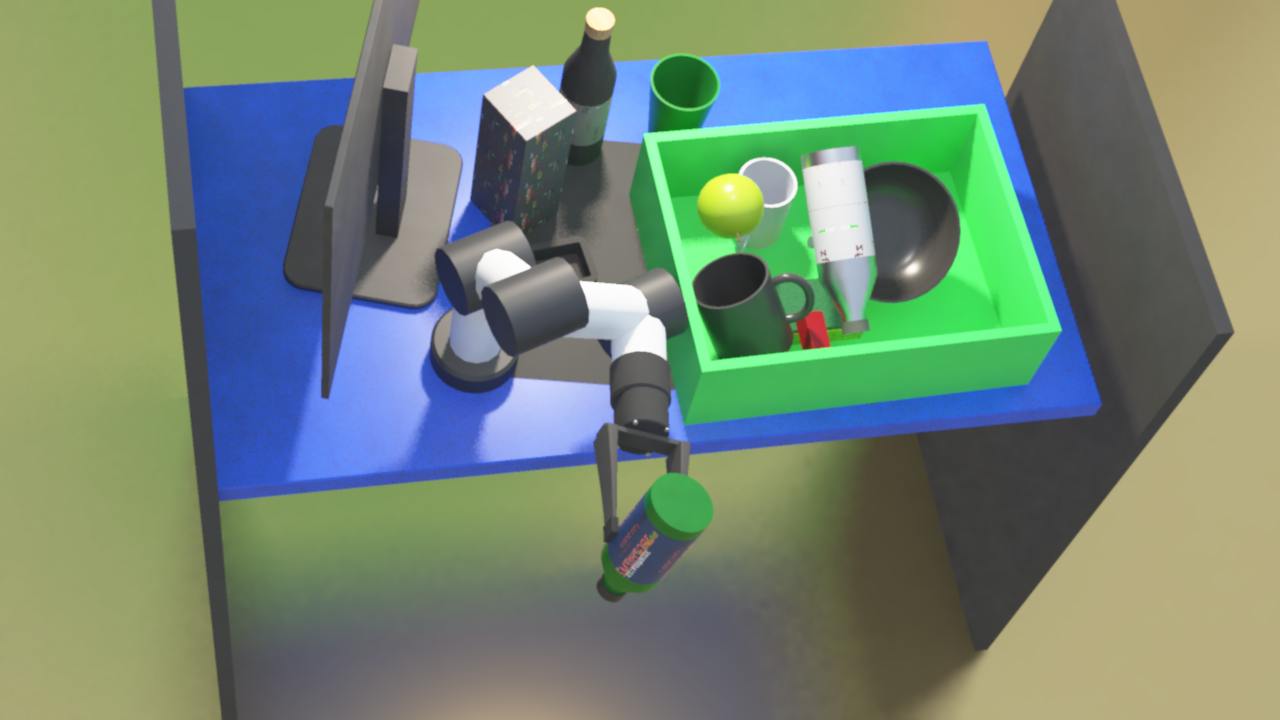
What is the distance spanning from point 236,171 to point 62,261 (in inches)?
34.74

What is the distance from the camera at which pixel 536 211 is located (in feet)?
7.515

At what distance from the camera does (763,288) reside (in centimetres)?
216.6

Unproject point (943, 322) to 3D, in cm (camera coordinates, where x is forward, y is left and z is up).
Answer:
(233.6, -34.4, 4.2)

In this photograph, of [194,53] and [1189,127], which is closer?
[194,53]

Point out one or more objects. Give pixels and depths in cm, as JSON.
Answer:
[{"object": "bowl", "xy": [910, 230], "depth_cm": 232.4}, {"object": "bottle", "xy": [590, 87], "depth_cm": 225.0}]

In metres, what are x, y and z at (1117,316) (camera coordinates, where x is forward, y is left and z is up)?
(2.422, -0.560, 0.051)

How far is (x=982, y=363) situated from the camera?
2.243 metres

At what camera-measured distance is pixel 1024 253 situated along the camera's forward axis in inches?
88.86

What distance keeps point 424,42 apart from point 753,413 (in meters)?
1.364

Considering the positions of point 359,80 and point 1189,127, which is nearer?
point 359,80

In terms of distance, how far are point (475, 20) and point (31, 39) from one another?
0.709 meters

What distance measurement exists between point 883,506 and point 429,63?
3.391 feet

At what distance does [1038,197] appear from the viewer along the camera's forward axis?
2617 millimetres

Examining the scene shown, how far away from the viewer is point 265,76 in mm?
3300

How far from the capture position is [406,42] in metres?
2.260

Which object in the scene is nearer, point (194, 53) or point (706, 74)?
point (706, 74)

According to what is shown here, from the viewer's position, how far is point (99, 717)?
2.755 metres
